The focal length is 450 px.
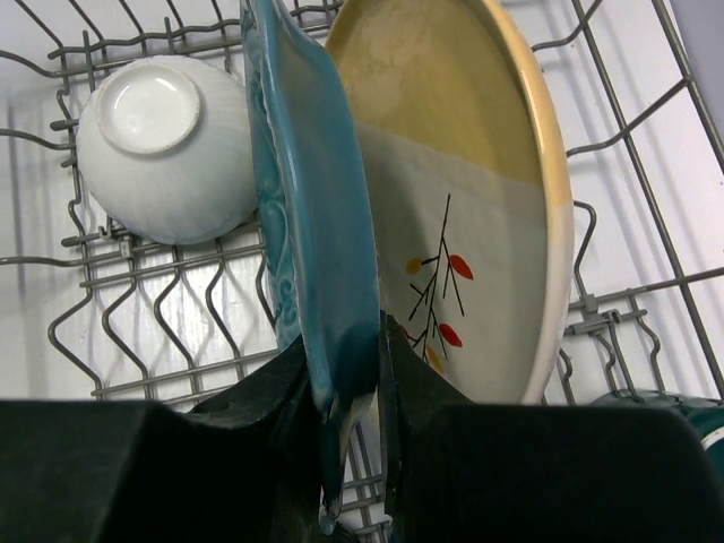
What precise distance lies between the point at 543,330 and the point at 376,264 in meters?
0.048

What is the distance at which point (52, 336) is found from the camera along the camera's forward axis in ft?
0.837

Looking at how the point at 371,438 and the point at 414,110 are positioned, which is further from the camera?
the point at 371,438

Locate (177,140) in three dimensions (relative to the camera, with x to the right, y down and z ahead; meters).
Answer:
(-0.102, -0.068, 0.233)

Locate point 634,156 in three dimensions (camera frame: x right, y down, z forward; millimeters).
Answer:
(174, -75, 292)

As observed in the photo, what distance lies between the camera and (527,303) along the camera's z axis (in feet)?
0.396

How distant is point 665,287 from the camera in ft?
0.989

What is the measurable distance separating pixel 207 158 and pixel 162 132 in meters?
0.026

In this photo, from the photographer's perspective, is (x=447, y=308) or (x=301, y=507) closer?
(x=301, y=507)

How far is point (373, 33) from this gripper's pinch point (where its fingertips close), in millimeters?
125

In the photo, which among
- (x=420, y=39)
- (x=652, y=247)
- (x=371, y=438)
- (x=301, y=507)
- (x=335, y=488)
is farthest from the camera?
(x=652, y=247)

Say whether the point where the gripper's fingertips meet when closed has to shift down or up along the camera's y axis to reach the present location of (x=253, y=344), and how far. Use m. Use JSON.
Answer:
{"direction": "down", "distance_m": 0.030}

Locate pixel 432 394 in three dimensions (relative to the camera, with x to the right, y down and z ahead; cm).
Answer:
(1.1, 2.3, 8.1)

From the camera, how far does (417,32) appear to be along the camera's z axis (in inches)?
6.18

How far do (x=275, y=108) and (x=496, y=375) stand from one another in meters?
0.103

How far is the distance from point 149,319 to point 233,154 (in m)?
0.124

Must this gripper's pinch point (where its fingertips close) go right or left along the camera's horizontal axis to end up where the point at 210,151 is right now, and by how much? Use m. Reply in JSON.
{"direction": "left", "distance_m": 0.083}

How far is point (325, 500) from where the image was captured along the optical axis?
4.25 inches

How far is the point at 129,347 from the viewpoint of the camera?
285 millimetres

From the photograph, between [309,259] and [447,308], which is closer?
[309,259]

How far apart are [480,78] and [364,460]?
0.225 m

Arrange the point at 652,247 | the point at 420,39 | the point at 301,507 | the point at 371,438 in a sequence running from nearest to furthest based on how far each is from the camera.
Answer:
1. the point at 301,507
2. the point at 420,39
3. the point at 371,438
4. the point at 652,247

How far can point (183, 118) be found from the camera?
236mm

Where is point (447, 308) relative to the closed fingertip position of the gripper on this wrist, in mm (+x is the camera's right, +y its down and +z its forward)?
(33, -4, 14)

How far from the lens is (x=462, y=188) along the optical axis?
146 mm

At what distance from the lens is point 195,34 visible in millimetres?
331

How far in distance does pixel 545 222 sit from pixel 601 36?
0.320 m
